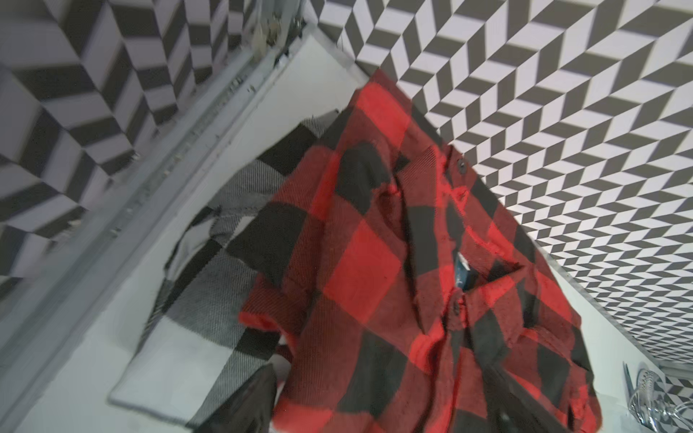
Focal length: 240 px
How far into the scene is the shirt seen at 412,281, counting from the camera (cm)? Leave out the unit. 14.7
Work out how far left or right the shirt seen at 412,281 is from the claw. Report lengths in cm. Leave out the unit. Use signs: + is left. -3.6
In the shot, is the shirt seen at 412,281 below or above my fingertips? above
